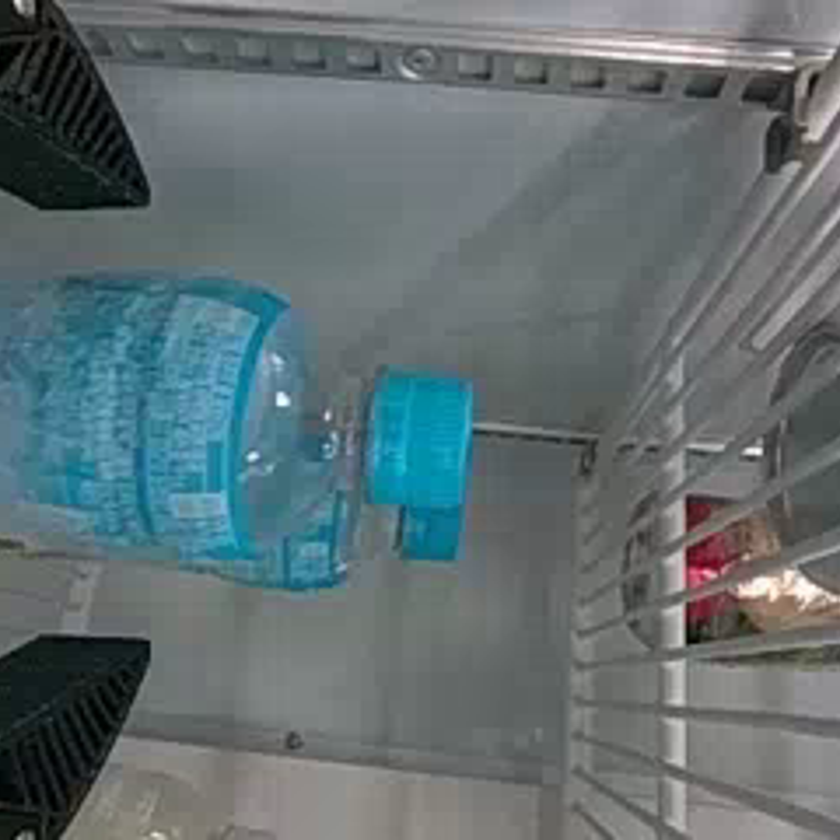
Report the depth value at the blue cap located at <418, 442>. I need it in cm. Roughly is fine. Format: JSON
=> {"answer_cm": 16}
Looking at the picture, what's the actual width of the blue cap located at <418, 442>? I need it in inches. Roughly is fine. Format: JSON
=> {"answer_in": 1}
